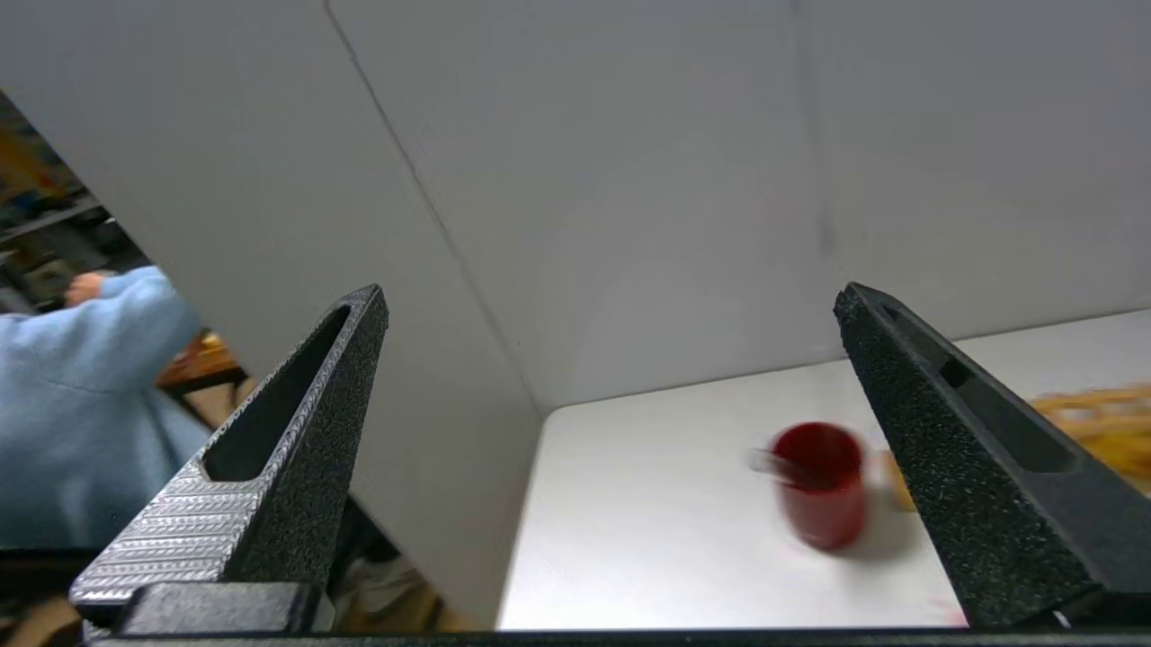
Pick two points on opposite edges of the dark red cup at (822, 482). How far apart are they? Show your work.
Physical span: about 11.1 cm
Endpoints: (810, 422), (836, 548)
Apparent span = sqrt((836 - 810)^2 + (548 - 422)^2) = 129 px
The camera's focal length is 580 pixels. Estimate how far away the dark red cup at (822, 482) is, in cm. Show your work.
Distance from the camera = focal length * physical span / apparent span = 580 * 11.1 / 129 = 49.9 cm
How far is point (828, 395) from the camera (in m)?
0.66
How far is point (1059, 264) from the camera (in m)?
0.59
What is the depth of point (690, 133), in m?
0.57
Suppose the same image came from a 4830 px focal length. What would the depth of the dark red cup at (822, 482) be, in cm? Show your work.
Distance from the camera = focal length * physical span / apparent span = 4830 * 11.1 / 129 = 415.6 cm
